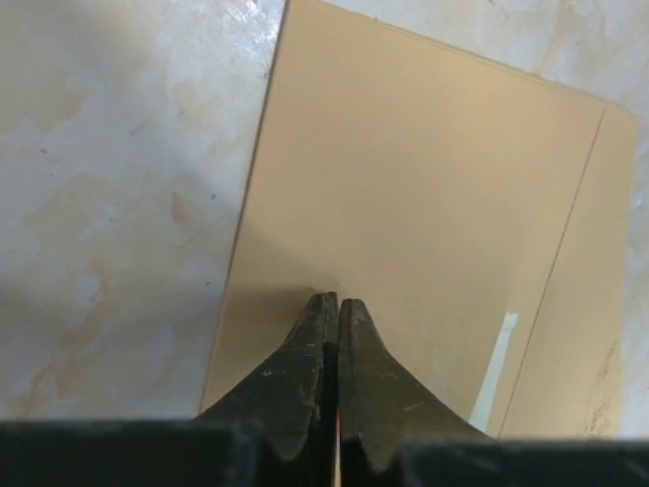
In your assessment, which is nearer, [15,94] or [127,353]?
[15,94]

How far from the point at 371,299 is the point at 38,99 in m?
0.088

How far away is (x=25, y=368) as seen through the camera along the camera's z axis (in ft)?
0.392

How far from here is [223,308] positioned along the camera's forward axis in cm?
13.8

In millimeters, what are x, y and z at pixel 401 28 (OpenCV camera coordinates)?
(17, -48, 140)

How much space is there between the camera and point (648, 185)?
0.211 metres

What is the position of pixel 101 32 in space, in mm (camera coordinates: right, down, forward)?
(-38, -36, 108)

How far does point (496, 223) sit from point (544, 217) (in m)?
0.021

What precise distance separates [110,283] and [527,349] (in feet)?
0.442

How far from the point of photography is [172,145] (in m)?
0.121

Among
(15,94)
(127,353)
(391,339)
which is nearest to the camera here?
(15,94)

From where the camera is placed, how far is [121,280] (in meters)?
0.124

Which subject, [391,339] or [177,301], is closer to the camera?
[177,301]

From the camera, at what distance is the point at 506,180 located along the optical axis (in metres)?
0.172

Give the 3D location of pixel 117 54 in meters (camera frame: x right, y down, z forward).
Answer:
(-0.036, -0.033, 0.111)

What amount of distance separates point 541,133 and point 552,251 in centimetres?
3.9

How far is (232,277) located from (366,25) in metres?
0.062

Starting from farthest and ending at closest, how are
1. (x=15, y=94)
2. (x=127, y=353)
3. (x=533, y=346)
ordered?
(x=533, y=346) → (x=127, y=353) → (x=15, y=94)

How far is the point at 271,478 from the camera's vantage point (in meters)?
0.044

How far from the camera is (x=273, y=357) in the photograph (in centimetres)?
10.4

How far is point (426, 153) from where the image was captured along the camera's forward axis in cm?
15.4

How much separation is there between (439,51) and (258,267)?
0.215 feet

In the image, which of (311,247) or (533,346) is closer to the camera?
(311,247)
